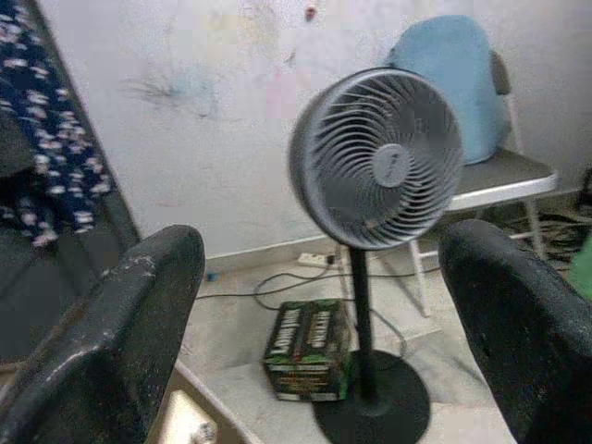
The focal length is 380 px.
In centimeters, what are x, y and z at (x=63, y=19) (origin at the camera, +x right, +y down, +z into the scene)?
(-65.2, -56.6, 103.9)

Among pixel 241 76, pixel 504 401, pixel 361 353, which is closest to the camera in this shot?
pixel 504 401

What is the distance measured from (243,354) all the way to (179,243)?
109.1 centimetres

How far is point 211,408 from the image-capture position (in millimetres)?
287

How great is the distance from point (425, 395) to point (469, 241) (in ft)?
3.120

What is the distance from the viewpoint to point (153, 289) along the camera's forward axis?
68mm

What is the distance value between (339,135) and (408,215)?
0.170 meters

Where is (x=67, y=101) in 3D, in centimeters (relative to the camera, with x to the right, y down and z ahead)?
(-56.6, -30.0, 91.8)

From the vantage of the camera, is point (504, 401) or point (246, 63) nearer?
point (504, 401)

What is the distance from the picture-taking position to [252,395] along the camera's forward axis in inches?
38.82

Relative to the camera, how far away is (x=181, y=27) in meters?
1.081

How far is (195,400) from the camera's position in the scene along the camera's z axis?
278 millimetres

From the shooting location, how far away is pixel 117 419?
0.062 m

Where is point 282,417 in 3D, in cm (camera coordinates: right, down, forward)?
(-3.8, 48.2, 92.5)

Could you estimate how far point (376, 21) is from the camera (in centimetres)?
113.4

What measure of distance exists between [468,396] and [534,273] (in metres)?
0.999

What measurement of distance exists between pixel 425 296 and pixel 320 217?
0.804 metres

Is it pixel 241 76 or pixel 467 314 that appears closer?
pixel 467 314

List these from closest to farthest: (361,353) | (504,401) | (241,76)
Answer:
1. (504,401)
2. (361,353)
3. (241,76)

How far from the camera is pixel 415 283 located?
1.250 meters

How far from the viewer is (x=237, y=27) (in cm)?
109.8

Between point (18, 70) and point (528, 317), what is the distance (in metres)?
1.035
